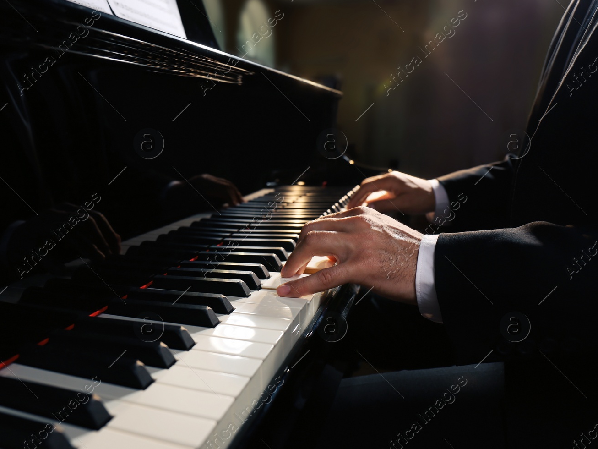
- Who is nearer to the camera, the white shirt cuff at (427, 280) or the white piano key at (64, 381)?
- The white piano key, by the look of it.
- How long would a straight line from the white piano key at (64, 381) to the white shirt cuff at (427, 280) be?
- Straight line: 31.1 centimetres.
